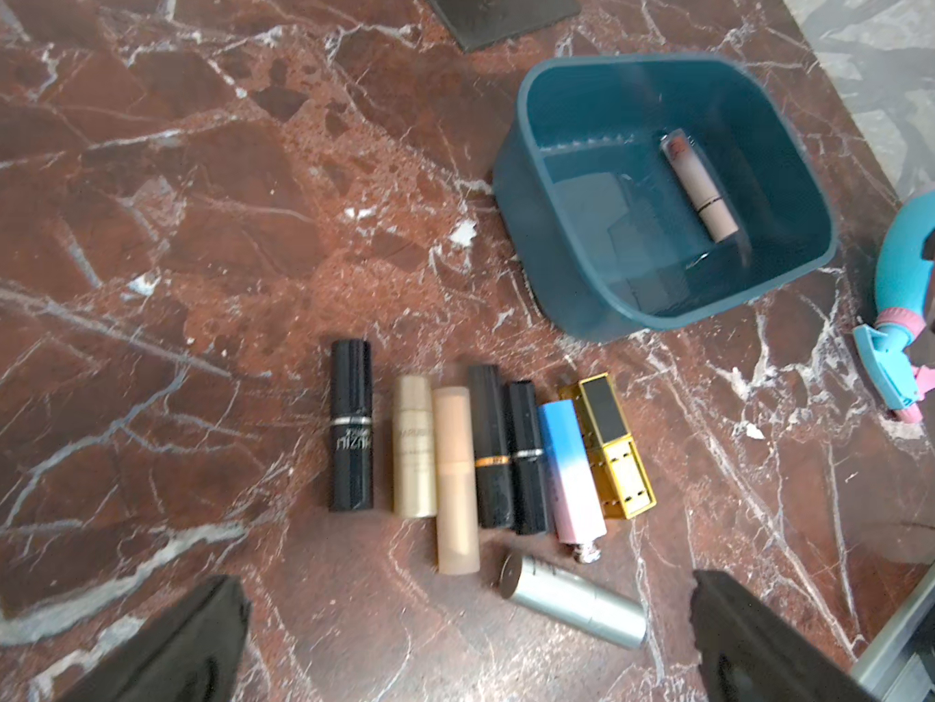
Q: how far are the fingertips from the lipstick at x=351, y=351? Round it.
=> Roughly 0.15 m.
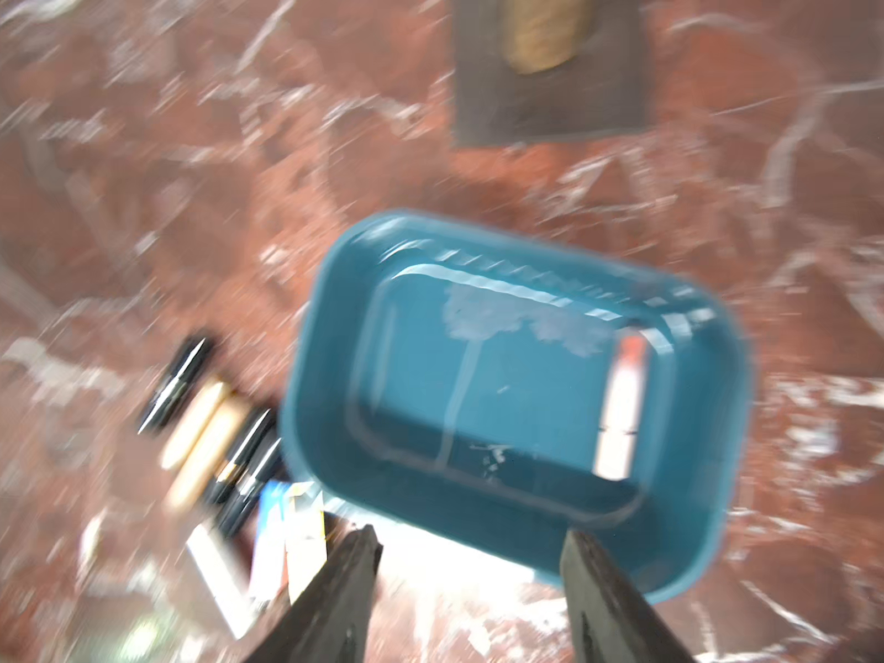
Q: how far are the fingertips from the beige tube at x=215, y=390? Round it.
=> Roughly 0.26 m.
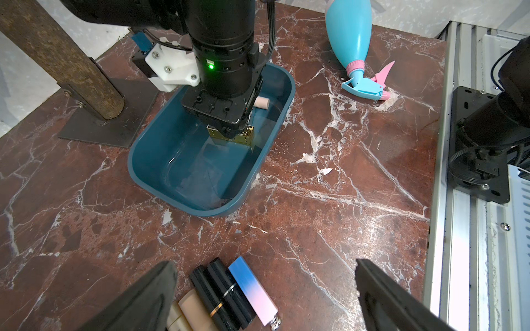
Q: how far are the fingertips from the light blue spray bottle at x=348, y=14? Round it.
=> Roughly 0.43 m.
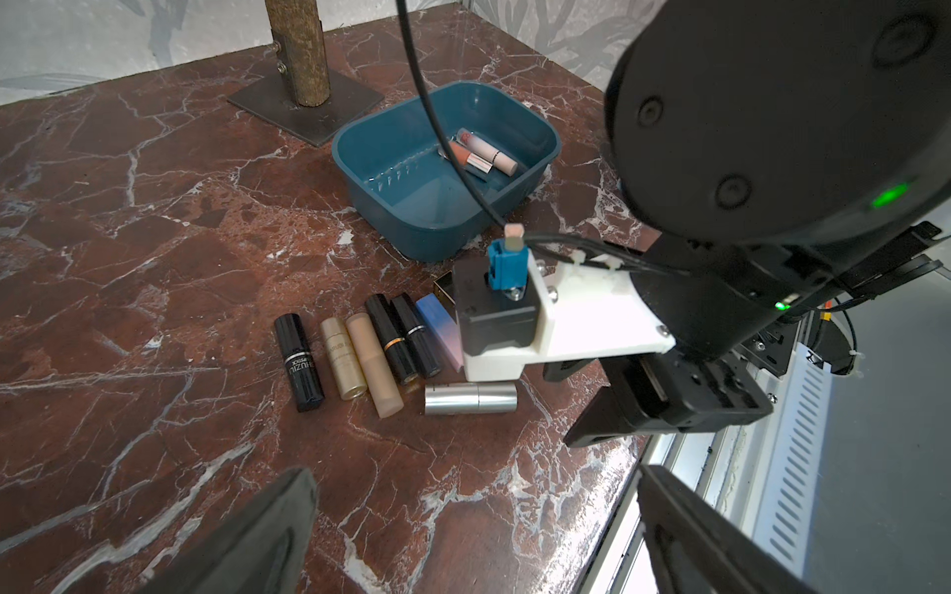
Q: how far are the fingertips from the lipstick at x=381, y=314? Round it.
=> Roughly 0.22 m.
